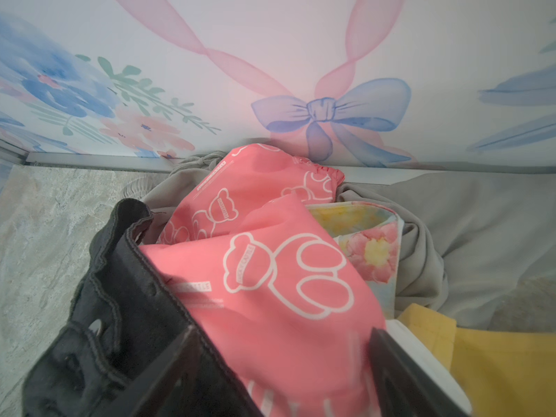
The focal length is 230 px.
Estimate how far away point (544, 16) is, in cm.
12.2
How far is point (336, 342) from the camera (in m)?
0.093
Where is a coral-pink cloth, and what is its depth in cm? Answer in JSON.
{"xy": [267, 284], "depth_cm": 11.0}
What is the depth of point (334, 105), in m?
0.209
